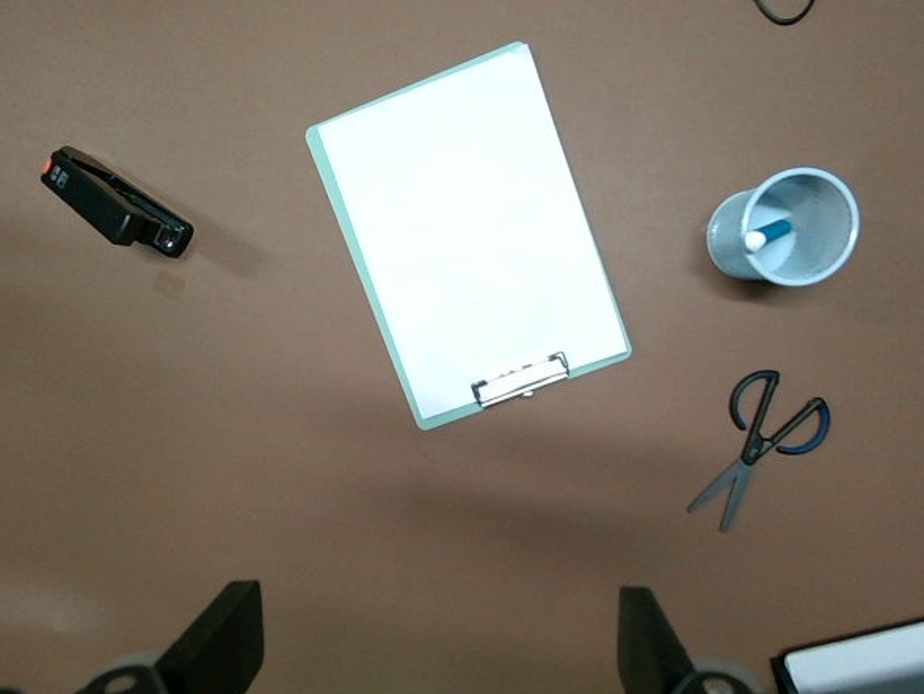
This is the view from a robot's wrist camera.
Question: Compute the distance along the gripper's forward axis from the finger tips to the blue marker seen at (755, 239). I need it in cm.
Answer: 30.5

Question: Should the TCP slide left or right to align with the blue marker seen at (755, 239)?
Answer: right

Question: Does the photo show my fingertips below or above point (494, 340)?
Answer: below

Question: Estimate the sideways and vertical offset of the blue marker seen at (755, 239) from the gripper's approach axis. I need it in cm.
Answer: right 21.7 / up 13.0

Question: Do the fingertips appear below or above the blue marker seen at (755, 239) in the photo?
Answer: below

